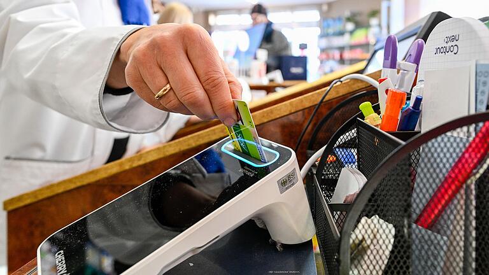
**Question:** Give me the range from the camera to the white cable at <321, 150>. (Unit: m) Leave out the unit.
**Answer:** 0.795

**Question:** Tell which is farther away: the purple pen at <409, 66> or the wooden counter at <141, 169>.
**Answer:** wooden counter

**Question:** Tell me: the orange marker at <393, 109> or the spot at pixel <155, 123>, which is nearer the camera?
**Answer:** orange marker at <393, 109>

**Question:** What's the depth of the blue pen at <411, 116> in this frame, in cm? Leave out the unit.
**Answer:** 63.3

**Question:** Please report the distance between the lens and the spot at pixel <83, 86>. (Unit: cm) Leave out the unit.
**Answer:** 89.9

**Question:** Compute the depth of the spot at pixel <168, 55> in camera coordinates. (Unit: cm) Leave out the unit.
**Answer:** 70.0

